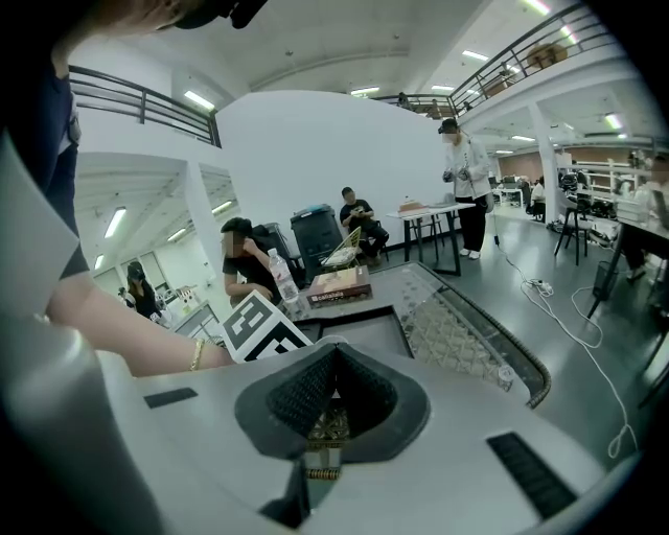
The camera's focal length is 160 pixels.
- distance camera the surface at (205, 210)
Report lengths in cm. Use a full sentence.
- The distance between the lens and the surface at (205, 210) is 178.5cm.
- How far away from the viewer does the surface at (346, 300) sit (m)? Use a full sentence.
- Looking through the camera, the surface at (346, 300) is about 0.560m away.
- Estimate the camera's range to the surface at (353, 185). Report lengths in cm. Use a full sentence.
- The range from the camera to the surface at (353, 185) is 239.1cm.
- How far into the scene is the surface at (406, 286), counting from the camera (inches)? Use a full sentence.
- The surface at (406, 286) has a depth from the camera of 20.2in.
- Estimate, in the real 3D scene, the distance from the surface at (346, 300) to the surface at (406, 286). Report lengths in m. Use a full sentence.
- distance from the surface at (346, 300) to the surface at (406, 286) is roughly 0.214m
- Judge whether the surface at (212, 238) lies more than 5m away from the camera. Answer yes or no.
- no
